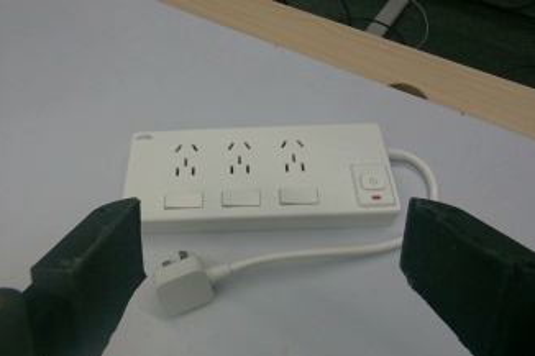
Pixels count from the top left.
Can the hand, opened 2cm, get around the plug near [182, 281]?
no
For this image, determine the depth of the power strip near [266, 178]. (in centimeters)
about 28.0cm
What is the Euclidean distance between the power strip near [266, 178] and the plug near [182, 281] (centimeters)?
about 10.3cm
